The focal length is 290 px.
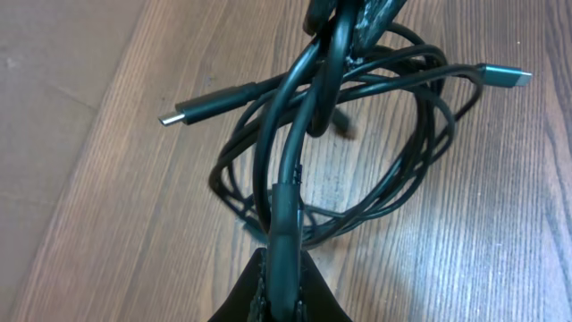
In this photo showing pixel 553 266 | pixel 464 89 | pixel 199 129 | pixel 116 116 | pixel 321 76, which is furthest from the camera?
pixel 116 116

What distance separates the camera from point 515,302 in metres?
0.22

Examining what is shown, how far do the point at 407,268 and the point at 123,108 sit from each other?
0.41m

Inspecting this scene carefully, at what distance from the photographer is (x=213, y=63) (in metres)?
0.39

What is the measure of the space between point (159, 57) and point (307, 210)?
0.32m

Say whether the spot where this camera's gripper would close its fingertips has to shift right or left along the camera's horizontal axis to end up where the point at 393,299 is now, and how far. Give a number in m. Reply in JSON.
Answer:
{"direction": "right", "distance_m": 0.091}

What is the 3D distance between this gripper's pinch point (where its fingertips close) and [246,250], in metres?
0.21

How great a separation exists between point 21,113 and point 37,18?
118mm

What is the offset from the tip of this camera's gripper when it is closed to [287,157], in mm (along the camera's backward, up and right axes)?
(23, 35, 1)

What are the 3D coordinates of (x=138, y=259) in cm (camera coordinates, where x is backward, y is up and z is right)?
(-32.9, -11.2, -16.9)

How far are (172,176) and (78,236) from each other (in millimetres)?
148

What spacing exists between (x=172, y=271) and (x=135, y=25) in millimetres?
393

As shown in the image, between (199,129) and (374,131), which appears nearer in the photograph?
(374,131)

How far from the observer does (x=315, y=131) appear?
84mm

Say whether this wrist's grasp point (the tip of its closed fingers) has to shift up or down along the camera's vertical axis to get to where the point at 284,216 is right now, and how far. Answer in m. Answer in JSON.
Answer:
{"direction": "up", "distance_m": 0.021}

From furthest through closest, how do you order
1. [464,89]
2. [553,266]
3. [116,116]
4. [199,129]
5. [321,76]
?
[116,116]
[199,129]
[464,89]
[553,266]
[321,76]

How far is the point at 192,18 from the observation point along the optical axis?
1.421 ft

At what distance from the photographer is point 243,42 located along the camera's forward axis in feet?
1.27

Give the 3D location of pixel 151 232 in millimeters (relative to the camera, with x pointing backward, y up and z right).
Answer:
(-336, -82, -157)

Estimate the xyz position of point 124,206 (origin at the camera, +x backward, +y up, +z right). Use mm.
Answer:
(-359, -56, -202)

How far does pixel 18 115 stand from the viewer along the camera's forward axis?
1.136 ft

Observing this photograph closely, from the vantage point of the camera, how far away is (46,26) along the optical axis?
14.19 inches

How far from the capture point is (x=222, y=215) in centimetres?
31.6

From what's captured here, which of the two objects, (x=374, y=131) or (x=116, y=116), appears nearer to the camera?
(x=374, y=131)

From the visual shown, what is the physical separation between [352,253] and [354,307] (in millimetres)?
45

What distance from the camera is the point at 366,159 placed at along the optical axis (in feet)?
0.95

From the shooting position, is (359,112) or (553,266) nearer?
(553,266)
